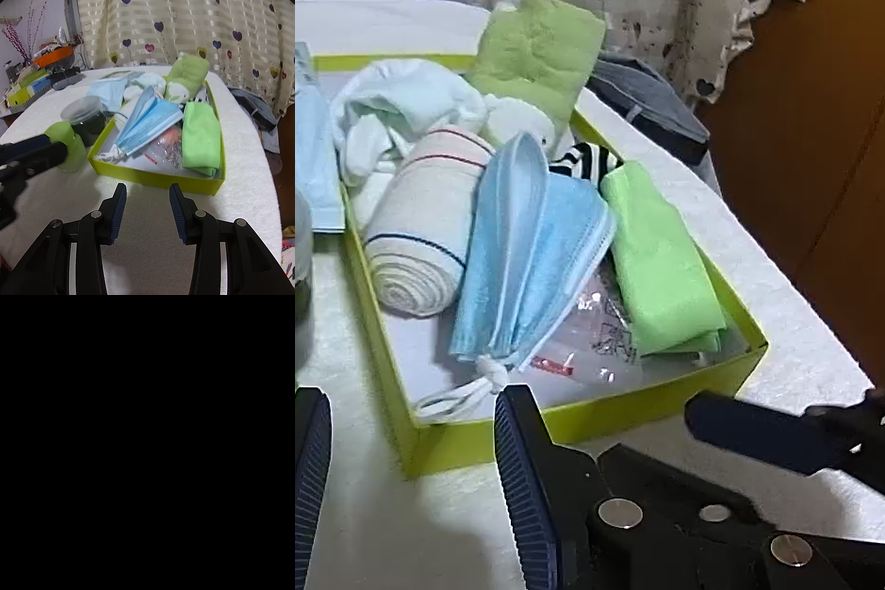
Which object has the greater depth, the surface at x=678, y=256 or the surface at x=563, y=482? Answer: the surface at x=678, y=256
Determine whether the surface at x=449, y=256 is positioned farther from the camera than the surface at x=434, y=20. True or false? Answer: false
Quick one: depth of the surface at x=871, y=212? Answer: ~925 millimetres
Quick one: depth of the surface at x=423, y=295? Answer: ~212 millimetres
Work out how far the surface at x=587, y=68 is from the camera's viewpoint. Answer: ~278 millimetres
